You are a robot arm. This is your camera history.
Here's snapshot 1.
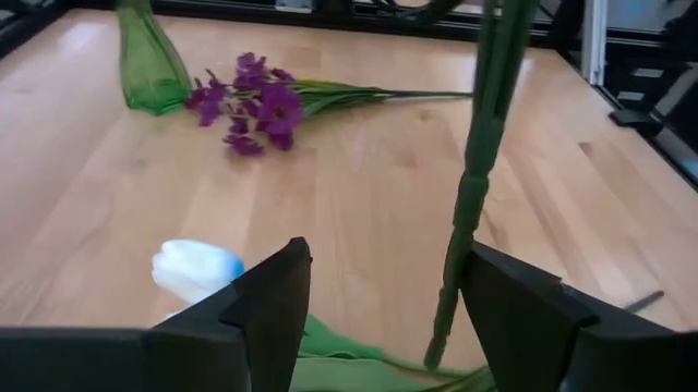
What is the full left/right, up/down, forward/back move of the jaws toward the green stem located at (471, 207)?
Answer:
right: 0.019 metres, up: 0.024 metres, back: 0.016 metres
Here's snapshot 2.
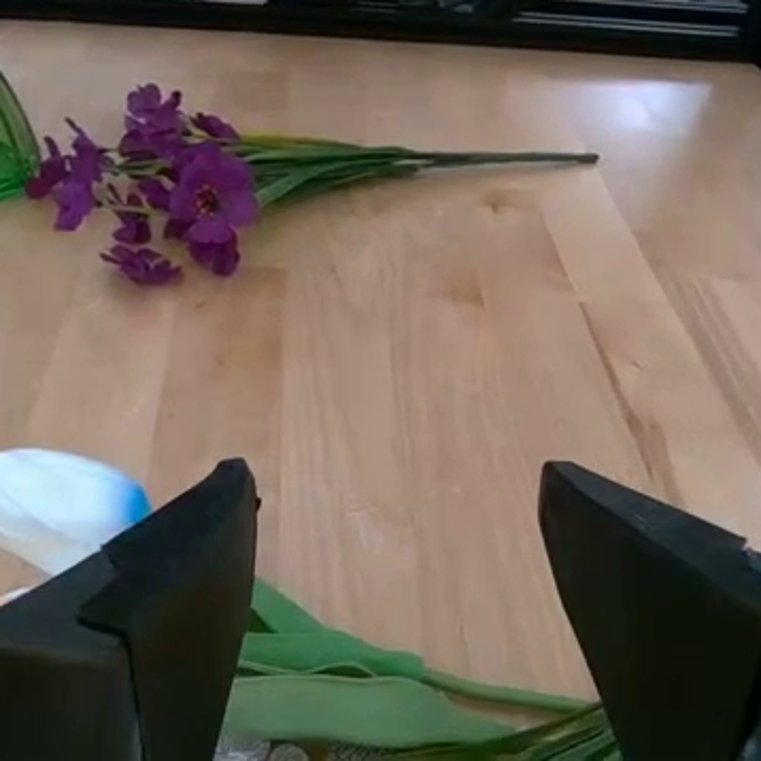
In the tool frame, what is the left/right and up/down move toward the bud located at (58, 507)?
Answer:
left: 0.083 metres, down: 0.036 metres
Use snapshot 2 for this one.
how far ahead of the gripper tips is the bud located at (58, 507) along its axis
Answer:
about 0.062 metres
